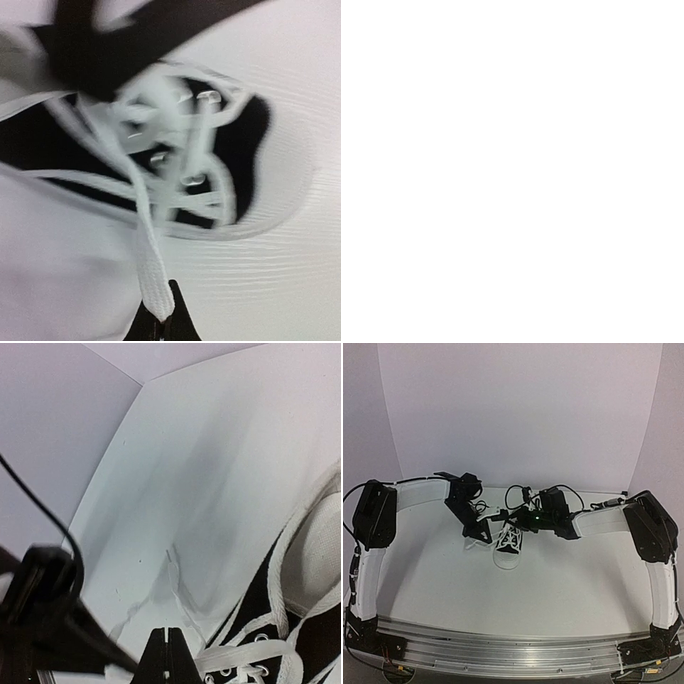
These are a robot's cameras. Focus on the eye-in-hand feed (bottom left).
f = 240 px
- the shoe seen at (x=330, y=577) to the spot at (x=147, y=416) dist: 46 centimeters
- the shoe seen at (x=330, y=577) camera distance: 12 centimeters
- line length the spot at (x=261, y=401) to the spot at (x=309, y=476): 13 centimeters
- distance the spot at (x=332, y=665) to the spot at (x=175, y=566): 20 centimeters
- the spot at (x=48, y=374) distance from the spot at (x=225, y=371): 42 centimeters
- the spot at (x=309, y=476) depth from viewpoint: 19 centimeters
- which nearer the spot at (x=175, y=566) vs the spot at (x=225, y=371): The spot at (x=175, y=566)
